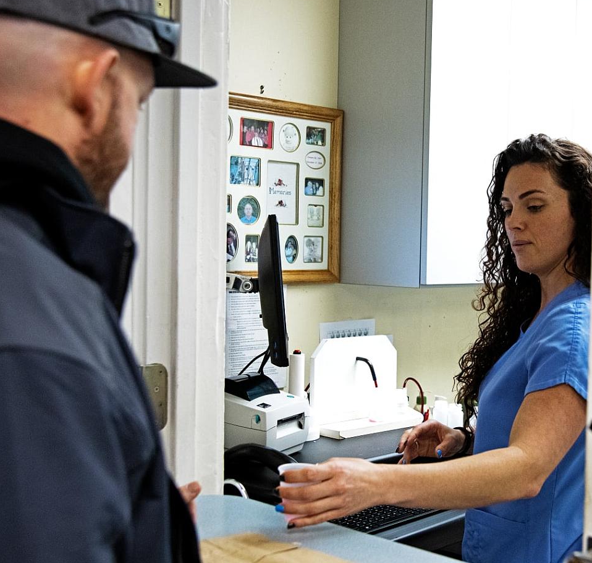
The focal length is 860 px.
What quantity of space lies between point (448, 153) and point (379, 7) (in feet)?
1.78

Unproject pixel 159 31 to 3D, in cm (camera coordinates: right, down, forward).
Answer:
(-12, -23, 79)

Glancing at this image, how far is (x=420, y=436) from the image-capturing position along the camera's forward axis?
195 cm

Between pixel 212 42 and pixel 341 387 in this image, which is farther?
pixel 341 387

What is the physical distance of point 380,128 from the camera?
285 centimetres

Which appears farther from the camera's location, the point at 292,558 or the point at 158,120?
the point at 158,120

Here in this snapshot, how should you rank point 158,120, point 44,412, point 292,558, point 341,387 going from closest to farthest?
point 44,412, point 292,558, point 158,120, point 341,387

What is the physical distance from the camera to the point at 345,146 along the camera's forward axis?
2994mm

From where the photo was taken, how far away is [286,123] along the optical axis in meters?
2.81

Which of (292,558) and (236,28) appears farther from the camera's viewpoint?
(236,28)

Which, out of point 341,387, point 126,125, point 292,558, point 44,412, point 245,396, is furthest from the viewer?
point 341,387

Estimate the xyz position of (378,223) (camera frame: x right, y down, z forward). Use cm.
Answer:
(28, -19, 286)

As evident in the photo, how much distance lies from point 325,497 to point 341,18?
2150 millimetres

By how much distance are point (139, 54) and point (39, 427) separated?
0.38 metres

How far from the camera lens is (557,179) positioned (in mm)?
1688

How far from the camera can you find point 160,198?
1605 mm

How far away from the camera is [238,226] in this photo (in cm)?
268

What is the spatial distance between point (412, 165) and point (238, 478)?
1191 millimetres

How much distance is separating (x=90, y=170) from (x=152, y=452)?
0.84 feet

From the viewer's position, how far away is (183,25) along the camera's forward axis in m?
1.61

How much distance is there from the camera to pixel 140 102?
2.62 feet

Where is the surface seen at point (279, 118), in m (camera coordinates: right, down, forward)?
(-0.05, -0.53, 2.79)

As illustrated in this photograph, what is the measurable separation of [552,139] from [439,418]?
1.31 meters
